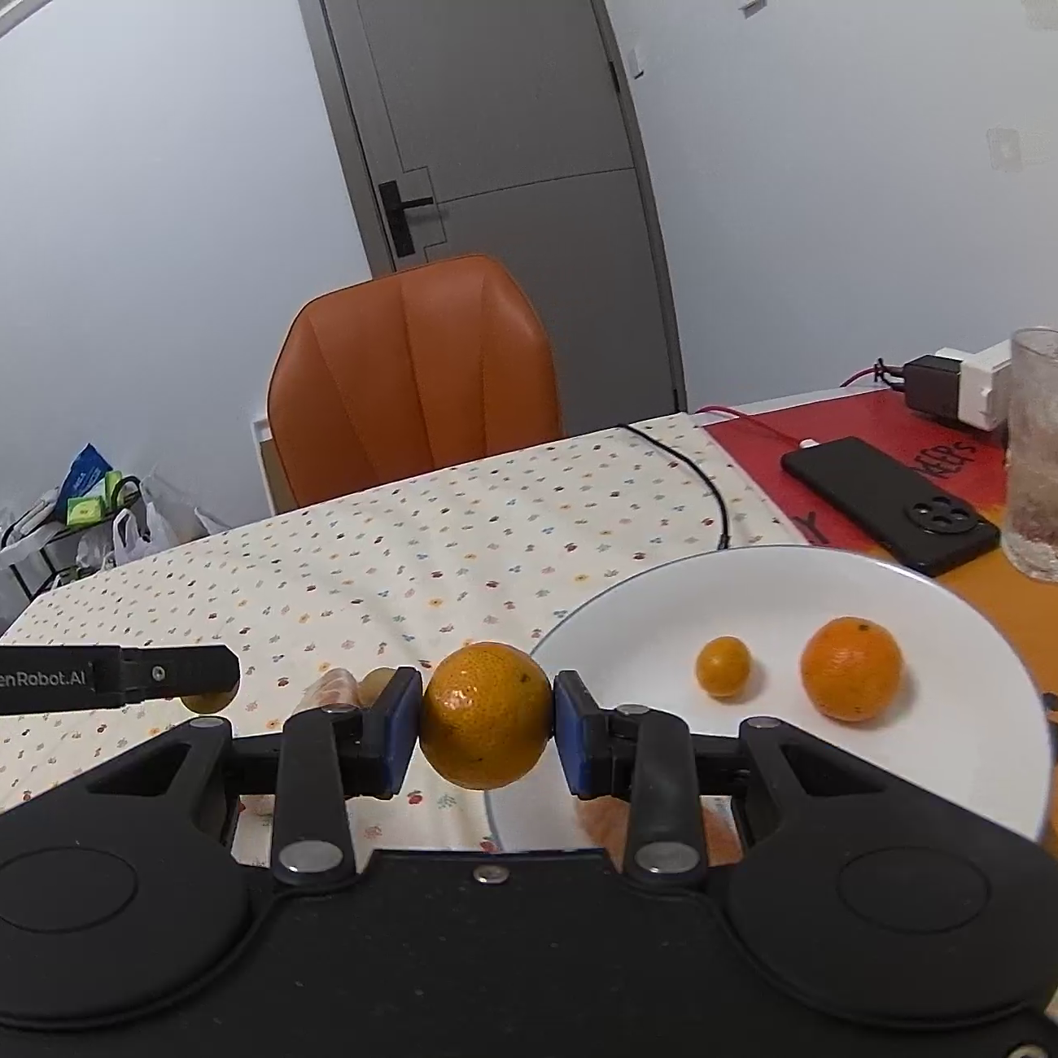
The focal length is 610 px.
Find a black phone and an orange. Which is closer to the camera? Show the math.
Black phone: pixel (928, 526), depth ≈ 28.7 cm
Orange: pixel (484, 718), depth ≈ 12.2 cm
Compare the depths: 12.2 < 28.7
Answer: orange
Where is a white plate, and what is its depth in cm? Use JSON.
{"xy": [964, 729], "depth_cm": 16.7}
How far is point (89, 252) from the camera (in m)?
1.508
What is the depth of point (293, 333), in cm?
96.4
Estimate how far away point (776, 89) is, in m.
0.793
